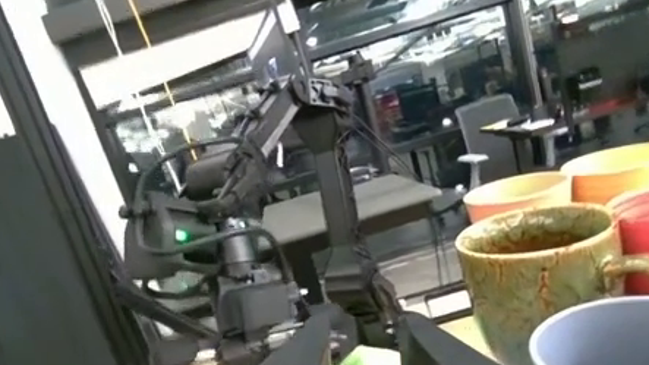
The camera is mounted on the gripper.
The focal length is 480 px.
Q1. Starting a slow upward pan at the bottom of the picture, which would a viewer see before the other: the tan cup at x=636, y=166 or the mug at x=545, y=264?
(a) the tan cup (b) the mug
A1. (b)

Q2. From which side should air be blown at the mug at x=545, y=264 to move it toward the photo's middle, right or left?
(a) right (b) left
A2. (a)

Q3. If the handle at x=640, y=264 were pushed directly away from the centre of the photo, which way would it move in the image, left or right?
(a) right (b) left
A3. (a)

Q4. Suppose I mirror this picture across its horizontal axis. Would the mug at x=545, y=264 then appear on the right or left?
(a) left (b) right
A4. (b)

